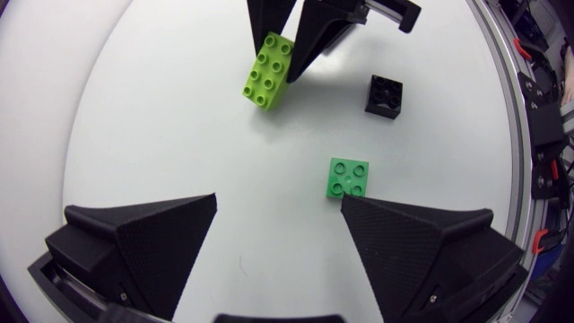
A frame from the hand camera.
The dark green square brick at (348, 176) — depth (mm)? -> 151 mm or so.
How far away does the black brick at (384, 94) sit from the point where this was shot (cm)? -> 15.9 cm from the camera.
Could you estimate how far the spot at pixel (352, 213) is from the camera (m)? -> The camera is 0.103 m from the spot at pixel (352, 213).
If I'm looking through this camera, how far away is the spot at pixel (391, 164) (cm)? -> Roughly 16.3 cm from the viewpoint.
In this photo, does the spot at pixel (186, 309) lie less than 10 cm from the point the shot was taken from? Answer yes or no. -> No.
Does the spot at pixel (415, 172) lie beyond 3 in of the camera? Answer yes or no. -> Yes.
